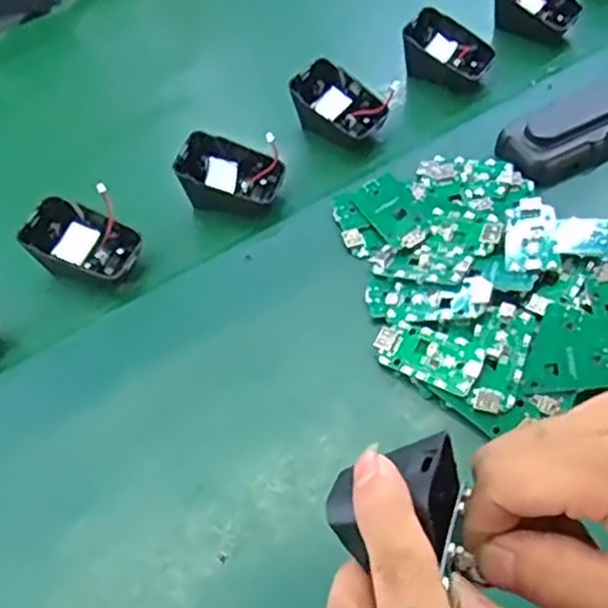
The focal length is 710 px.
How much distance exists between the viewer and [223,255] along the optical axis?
1.575 ft

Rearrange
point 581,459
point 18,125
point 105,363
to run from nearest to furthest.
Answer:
point 581,459, point 105,363, point 18,125

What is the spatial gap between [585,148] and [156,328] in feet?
1.01

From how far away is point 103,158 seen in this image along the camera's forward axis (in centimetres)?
76.5

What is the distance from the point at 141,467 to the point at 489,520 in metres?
0.24

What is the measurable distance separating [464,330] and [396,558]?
22.8 cm

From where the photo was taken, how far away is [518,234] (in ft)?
1.42

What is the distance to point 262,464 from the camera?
1.273 feet

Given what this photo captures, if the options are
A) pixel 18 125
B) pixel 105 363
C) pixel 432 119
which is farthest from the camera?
pixel 18 125

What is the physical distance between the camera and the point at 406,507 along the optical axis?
205 mm

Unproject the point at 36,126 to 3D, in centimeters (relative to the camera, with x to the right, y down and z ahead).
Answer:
(-26.0, -17.3, 73.6)

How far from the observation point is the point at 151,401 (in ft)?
1.39

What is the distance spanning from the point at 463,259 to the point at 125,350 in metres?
0.21

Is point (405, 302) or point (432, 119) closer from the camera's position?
point (405, 302)

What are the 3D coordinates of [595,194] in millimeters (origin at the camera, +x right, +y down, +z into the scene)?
(194, -73, 460)

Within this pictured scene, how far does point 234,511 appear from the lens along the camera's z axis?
1.231 feet

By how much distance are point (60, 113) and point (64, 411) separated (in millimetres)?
414

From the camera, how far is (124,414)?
423 millimetres

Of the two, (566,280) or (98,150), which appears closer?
(566,280)

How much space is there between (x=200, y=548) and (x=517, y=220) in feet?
0.89

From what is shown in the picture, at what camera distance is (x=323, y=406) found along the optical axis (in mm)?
404

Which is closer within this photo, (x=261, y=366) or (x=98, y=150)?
(x=261, y=366)

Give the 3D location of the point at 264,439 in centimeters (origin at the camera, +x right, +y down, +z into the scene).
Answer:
(-2.2, 7.6, 39.8)
